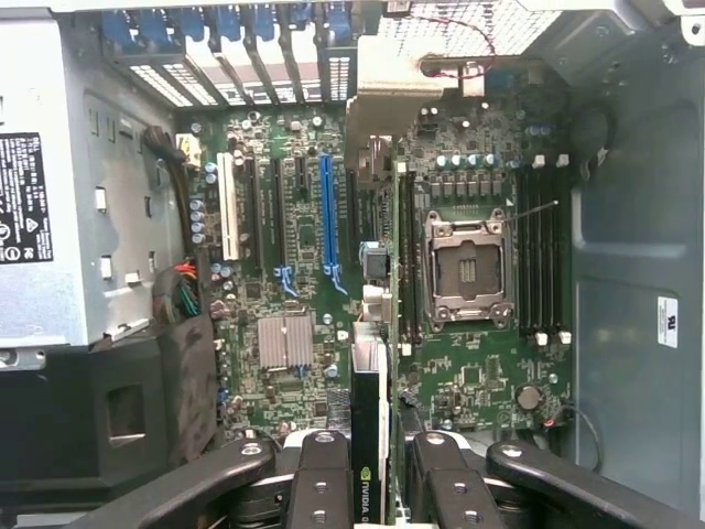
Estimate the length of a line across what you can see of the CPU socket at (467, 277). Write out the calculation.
True size: about 8.5 cm
Opposite edges: (465, 220), (470, 320)
Size in the image = sqrt((470 - 465)^2 + (320 - 220)^2) = 100 px
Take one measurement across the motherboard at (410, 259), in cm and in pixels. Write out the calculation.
True size: about 30.6 cm
Opposite edges: (212, 282), (570, 241)
Size in the image = sqrt((570 - 212)^2 + (282 - 241)^2) = 360 px
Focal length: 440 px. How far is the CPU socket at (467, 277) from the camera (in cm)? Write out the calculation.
Distance from the camera = focal length * true size / size in the image = 440 * 8.5 / 100 = 37.4 cm
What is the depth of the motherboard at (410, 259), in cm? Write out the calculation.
Distance from the camera = focal length * true size / size in the image = 440 * 30.6 / 360 = 37.4 cm
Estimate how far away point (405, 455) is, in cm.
11.2
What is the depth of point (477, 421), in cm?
38.0
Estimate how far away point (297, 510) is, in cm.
7.5
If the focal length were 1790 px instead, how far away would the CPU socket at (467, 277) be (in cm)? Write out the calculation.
Distance from the camera = focal length * true size / size in the image = 1790 * 8.5 / 100 = 152.2 cm
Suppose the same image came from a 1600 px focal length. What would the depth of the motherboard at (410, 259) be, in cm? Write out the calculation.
Distance from the camera = focal length * true size / size in the image = 1600 * 30.6 / 360 = 136.0 cm
